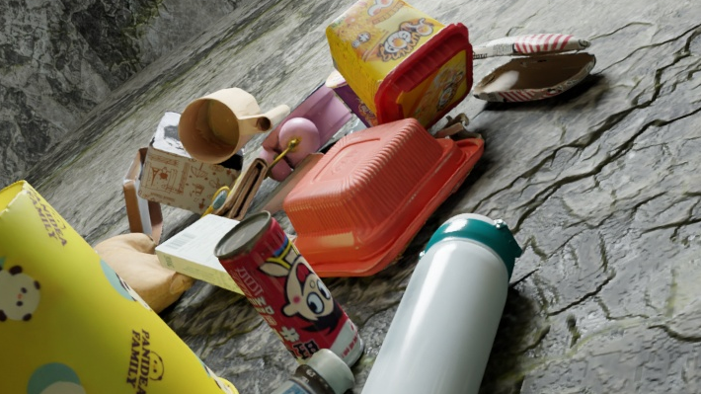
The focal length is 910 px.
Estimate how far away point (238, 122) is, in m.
1.125
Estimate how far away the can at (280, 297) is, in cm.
69.7
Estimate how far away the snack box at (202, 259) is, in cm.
97.3
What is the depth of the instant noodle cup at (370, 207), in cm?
85.8
